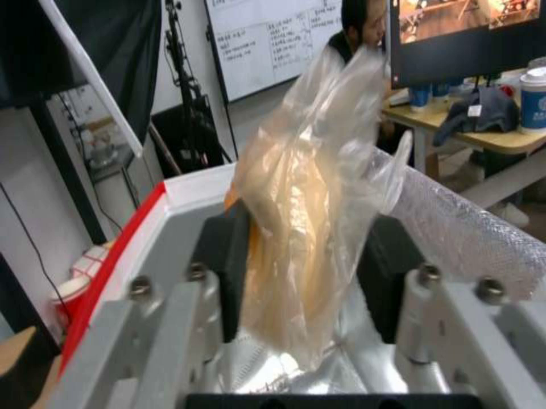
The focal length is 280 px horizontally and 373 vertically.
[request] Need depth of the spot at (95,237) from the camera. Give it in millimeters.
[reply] 1149 mm, roughly.
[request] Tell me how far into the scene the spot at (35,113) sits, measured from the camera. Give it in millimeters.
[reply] 950 mm from the camera.
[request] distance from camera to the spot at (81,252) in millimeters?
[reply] It's roughly 1082 mm from the lens.
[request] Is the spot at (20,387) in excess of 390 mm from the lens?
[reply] yes
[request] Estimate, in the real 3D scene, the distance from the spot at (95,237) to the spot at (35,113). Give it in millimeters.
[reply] Around 405 mm.
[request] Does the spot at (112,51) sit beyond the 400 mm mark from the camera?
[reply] yes
